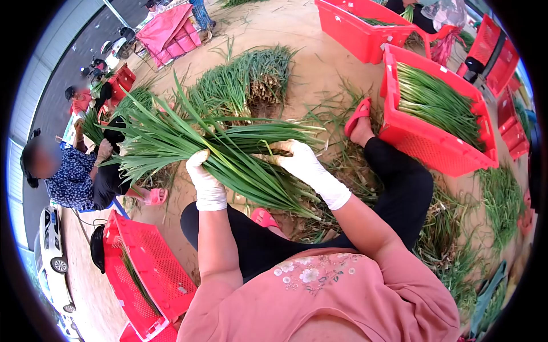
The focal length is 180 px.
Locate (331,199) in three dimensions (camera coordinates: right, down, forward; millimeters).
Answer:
(109, 58, 321)

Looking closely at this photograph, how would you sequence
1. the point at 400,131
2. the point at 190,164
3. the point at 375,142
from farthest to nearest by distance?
the point at 375,142, the point at 400,131, the point at 190,164

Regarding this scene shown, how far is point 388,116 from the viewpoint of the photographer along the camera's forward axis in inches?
18.04

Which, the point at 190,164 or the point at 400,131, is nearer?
the point at 190,164

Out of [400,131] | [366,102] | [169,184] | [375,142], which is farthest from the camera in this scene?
[169,184]

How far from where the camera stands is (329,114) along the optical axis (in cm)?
79.8

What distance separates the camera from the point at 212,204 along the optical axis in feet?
1.090

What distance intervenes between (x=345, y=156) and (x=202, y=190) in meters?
0.596

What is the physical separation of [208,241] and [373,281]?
30.9cm

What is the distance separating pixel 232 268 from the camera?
329 mm

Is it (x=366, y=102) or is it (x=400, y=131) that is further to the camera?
(x=366, y=102)

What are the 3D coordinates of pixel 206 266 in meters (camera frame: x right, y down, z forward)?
(-0.144, 0.205, 0.310)

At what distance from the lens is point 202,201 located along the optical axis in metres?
0.332

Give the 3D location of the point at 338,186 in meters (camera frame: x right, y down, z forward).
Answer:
(0.126, 0.034, 0.331)

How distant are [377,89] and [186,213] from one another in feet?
3.408

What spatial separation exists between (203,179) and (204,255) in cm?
16.3

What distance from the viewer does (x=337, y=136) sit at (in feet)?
2.455

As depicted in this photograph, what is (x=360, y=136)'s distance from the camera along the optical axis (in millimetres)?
677

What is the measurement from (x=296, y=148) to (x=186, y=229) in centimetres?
33.4

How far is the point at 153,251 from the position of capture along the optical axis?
640 millimetres

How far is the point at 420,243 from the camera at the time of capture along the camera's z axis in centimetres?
48.8

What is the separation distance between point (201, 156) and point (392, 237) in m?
0.389

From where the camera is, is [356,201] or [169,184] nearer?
[356,201]
